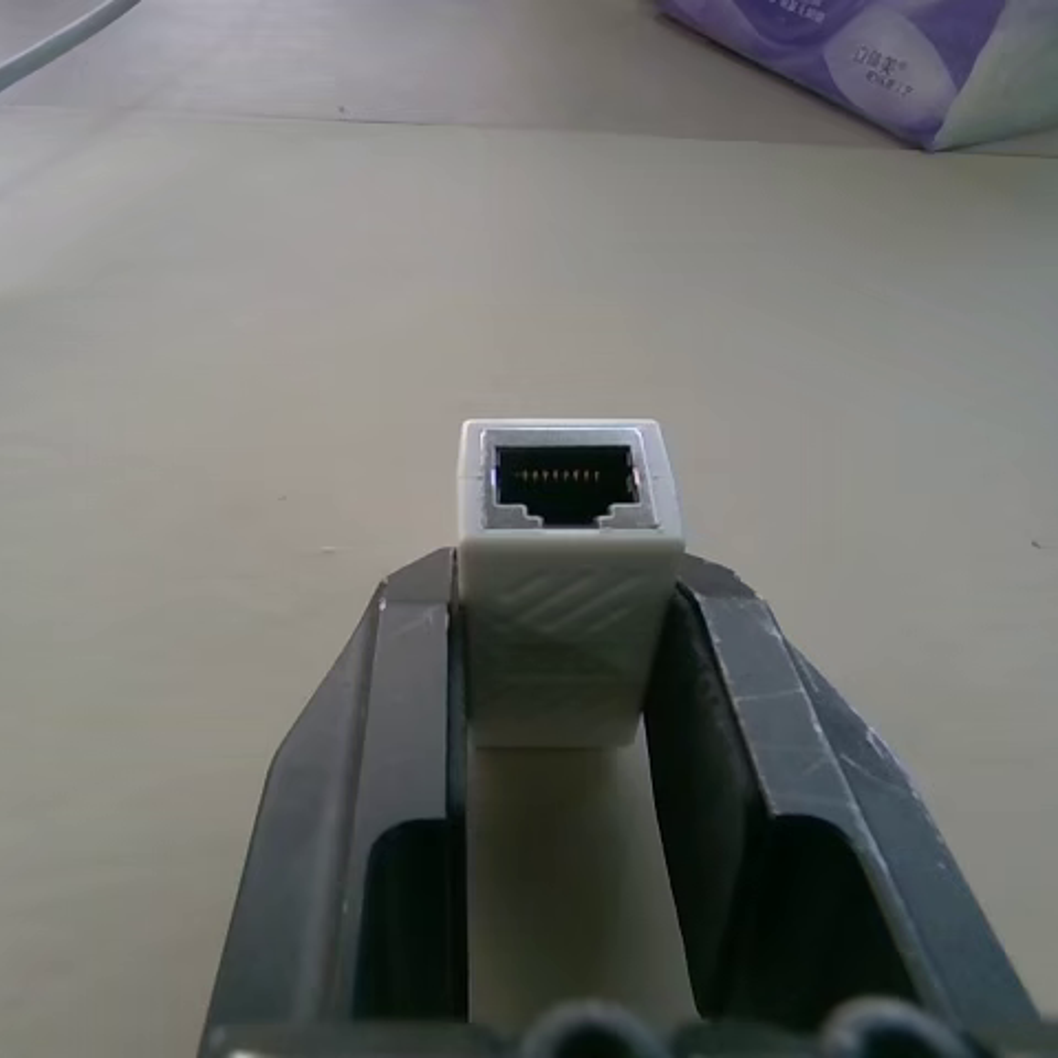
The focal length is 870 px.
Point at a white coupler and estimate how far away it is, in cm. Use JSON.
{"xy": [565, 578], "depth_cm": 8.1}
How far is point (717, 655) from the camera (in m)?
0.073
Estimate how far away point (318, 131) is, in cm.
20.9
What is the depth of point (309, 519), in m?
0.120
